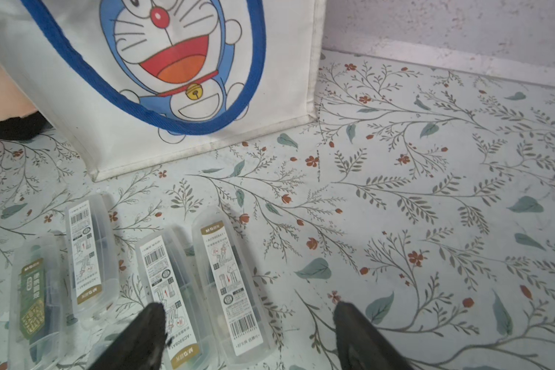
To face the canvas bag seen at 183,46 head-on, the hand should translate 6.8 centimeters left and 8.7 centimeters up.
In the pointing direction, the distance still to close between the jaws and the canvas bag is 21.0 centimeters.
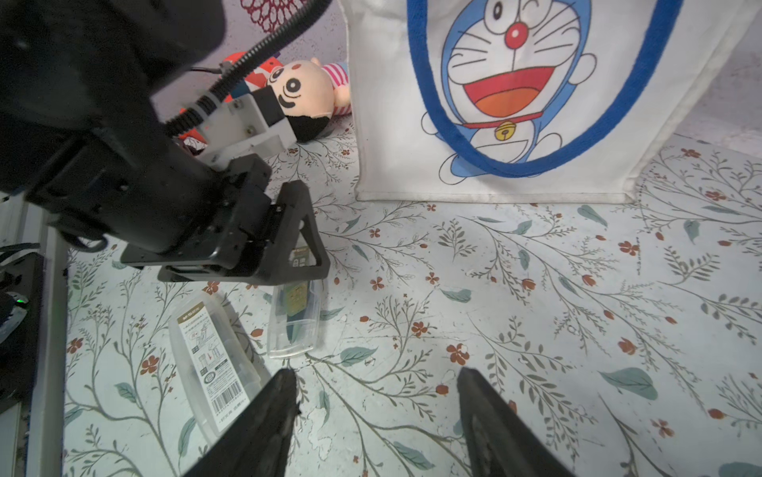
To face the peach-faced plush doll seen at 310,86 head-on, the hand should translate 10.1 centimeters left and 9.3 centimeters up.
In the pointing direction, the distance still to close between the jaws and the peach-faced plush doll seen at 310,86 is 37.3 centimeters.
